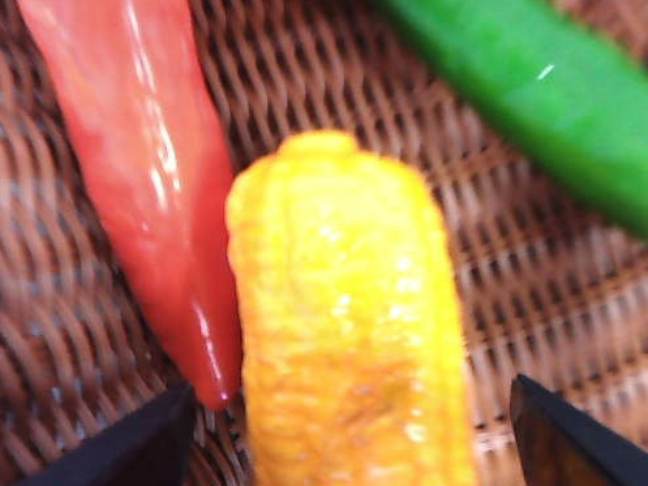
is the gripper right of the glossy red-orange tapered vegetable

yes

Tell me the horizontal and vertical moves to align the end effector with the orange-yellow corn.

Move the gripper 0.2cm left and 1.1cm up.

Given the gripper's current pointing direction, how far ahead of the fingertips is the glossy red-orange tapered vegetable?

That'd be 2.7cm.

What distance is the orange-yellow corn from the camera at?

Approximately 11.1cm.

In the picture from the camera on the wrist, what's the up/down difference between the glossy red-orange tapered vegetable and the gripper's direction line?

Jog 4.6cm up.

